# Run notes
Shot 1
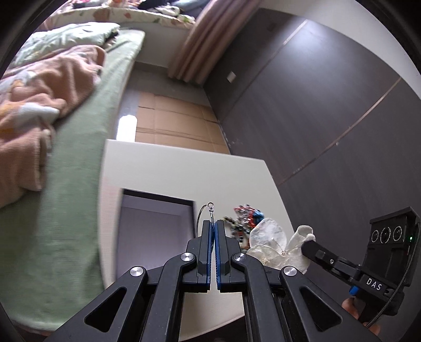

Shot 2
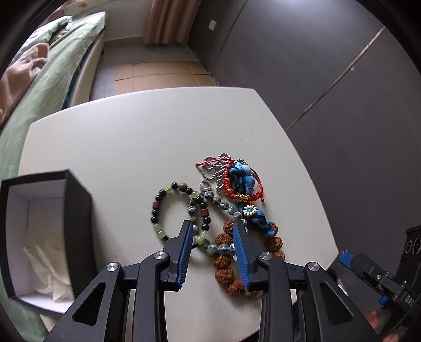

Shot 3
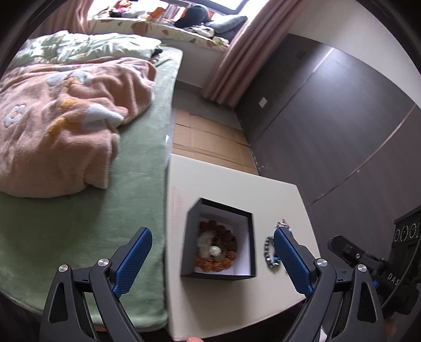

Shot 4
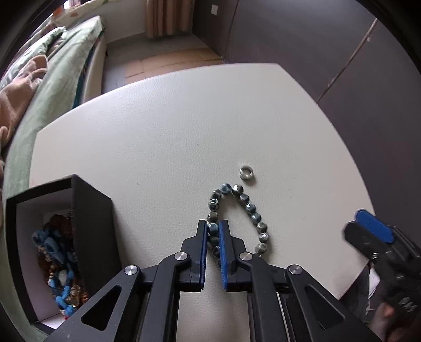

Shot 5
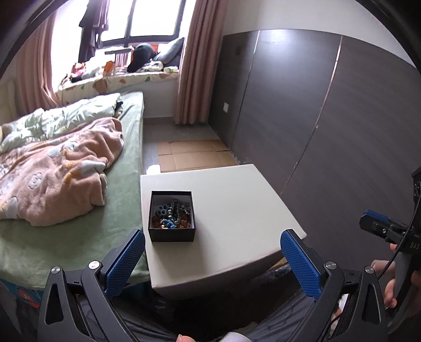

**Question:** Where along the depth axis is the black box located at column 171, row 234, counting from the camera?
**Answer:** Approx. 13.1 inches

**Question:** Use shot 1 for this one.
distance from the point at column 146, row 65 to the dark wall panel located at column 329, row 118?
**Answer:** Approx. 64.2 inches

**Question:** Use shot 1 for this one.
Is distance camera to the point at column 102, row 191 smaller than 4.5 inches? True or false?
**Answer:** False

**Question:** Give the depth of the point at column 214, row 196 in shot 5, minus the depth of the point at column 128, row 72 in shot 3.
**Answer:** 6.7 inches

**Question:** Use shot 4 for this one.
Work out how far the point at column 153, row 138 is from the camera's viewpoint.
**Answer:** Approx. 5.8 inches

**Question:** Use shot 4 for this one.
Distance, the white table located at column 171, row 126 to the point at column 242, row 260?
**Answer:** Approx. 5.4 inches

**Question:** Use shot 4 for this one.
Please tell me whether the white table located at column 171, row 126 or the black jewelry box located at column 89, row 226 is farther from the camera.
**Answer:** The white table

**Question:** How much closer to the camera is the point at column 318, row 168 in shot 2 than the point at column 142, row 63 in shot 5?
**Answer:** 36.3 inches

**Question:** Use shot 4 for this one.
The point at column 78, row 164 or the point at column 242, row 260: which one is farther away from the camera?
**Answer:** The point at column 78, row 164

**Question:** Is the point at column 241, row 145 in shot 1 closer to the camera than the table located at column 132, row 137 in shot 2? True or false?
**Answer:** False

